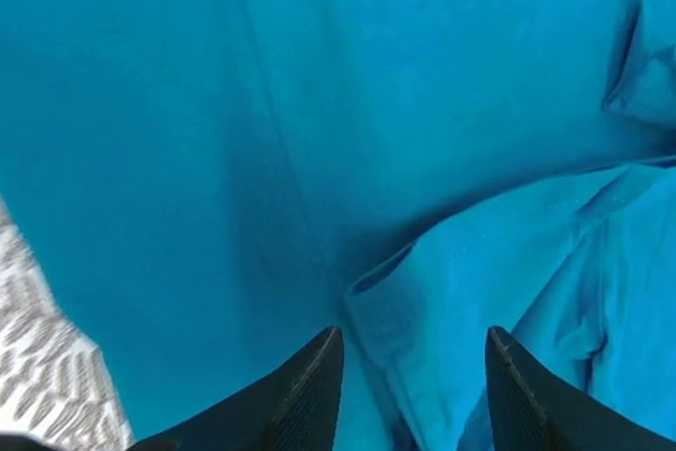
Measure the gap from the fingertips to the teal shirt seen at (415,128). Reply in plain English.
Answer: The gap between the jaw tips and the teal shirt seen at (415,128) is about 0.063 m.
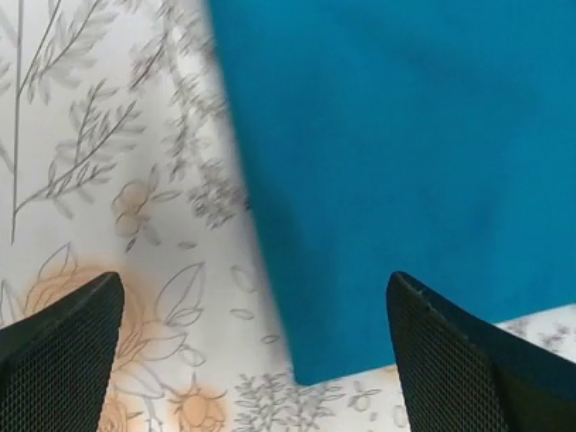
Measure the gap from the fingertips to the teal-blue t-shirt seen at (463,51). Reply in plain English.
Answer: The gap between the jaw tips and the teal-blue t-shirt seen at (463,51) is about 0.118 m.
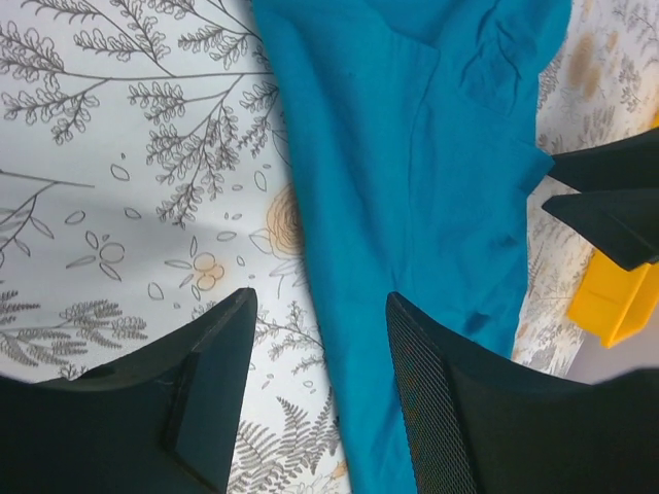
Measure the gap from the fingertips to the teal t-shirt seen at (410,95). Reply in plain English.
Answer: The gap between the jaw tips and the teal t-shirt seen at (410,95) is about 0.122 m.
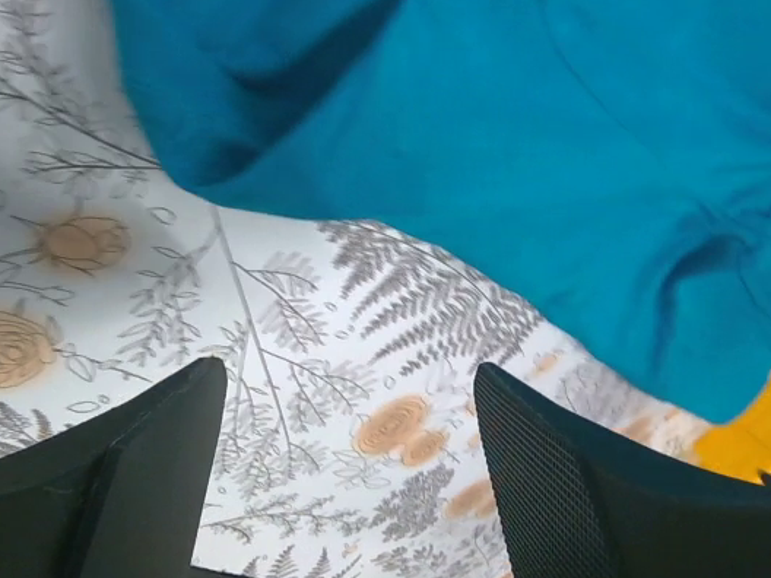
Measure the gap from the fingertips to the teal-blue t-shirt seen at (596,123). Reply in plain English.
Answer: The gap between the jaw tips and the teal-blue t-shirt seen at (596,123) is about 0.128 m.
